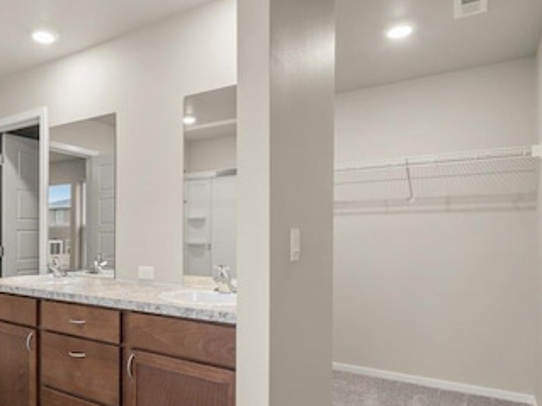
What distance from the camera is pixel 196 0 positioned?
2653 millimetres

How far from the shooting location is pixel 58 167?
3161 millimetres

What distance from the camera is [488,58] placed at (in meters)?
3.79

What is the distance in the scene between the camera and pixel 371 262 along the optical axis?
420 cm

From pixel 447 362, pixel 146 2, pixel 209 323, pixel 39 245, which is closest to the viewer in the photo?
pixel 209 323

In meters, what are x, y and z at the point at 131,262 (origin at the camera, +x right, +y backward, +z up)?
(-0.90, -2.83, -0.38)

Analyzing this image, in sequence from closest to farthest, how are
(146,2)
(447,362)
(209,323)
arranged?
(209,323) → (146,2) → (447,362)

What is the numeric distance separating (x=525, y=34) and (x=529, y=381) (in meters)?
2.33

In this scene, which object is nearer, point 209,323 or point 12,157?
point 209,323

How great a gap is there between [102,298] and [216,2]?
174 cm

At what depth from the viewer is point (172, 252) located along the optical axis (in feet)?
8.85

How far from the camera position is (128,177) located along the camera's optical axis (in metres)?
2.88

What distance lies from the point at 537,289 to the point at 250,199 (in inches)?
109

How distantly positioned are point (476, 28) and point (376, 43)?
55 cm

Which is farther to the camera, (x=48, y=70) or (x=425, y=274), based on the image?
(x=425, y=274)

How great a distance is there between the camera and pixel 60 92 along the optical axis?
10.6ft

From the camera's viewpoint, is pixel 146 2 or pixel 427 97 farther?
pixel 427 97

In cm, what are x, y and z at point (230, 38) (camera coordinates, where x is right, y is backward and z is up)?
(-25, -264, 89)

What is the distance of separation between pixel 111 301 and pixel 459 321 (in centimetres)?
289

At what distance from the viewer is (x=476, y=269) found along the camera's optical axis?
3868 mm

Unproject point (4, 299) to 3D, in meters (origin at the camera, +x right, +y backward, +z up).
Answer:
(-1.53, -2.37, -0.55)

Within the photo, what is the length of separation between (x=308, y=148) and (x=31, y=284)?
1.72m

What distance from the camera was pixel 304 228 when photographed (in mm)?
1882
